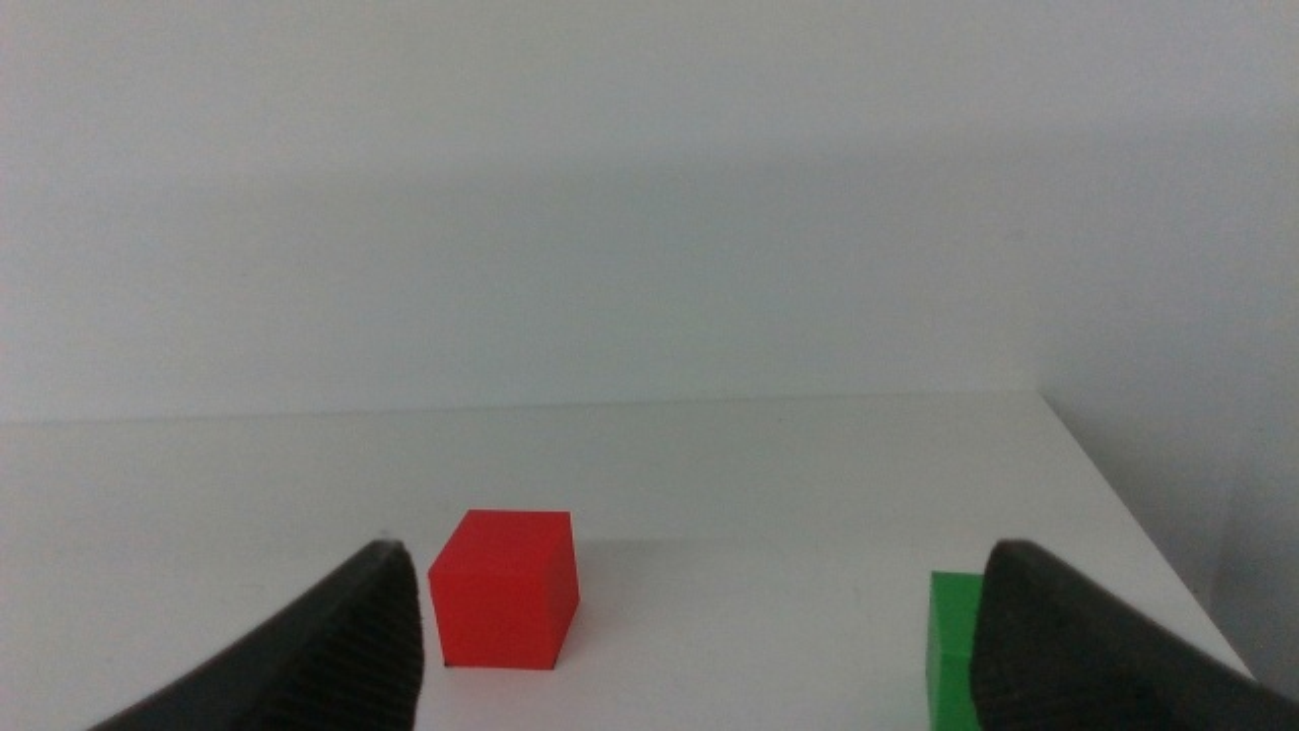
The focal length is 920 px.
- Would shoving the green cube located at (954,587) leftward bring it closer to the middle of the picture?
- Yes.
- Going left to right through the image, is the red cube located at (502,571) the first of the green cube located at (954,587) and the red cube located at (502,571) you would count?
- Yes.
